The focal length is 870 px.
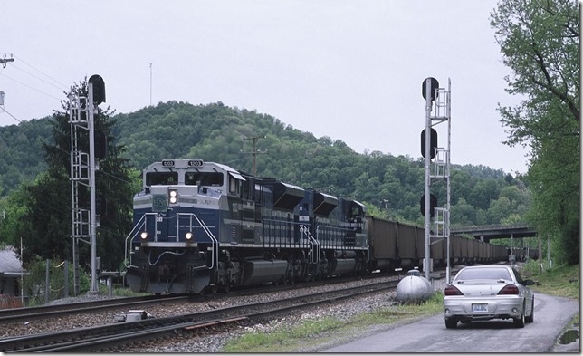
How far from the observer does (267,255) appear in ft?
110

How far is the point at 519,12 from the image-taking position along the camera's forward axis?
42.2 m

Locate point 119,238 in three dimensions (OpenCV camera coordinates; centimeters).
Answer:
(-1175, 413, 5947)

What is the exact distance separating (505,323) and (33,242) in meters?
45.0

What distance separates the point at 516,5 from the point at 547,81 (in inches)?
157

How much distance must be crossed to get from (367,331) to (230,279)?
38.0 ft

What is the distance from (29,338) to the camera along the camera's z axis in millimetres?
14641

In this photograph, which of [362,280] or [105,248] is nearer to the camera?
[362,280]

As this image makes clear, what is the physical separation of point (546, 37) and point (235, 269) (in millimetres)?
19903

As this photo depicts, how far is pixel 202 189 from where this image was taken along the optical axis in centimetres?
2817

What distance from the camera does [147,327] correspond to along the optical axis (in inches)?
717

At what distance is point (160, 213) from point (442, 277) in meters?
24.5

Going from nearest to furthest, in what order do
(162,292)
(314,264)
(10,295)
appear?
(162,292) < (314,264) < (10,295)

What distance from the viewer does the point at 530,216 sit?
200 feet

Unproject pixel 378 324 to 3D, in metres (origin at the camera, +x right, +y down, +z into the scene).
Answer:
(2.01, 3.38, 20.09)

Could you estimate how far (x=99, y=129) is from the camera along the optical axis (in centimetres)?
5516

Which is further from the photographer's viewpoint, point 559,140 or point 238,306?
point 559,140

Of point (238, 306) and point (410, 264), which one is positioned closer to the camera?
point (238, 306)

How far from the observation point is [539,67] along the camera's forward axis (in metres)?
42.4

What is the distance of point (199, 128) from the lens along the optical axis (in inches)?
2109

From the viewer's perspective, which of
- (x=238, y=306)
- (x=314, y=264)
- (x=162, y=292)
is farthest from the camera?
(x=314, y=264)

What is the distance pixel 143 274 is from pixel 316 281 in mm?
14408

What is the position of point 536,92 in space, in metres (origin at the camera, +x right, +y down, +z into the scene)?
(11.97, -4.16, 42.69)
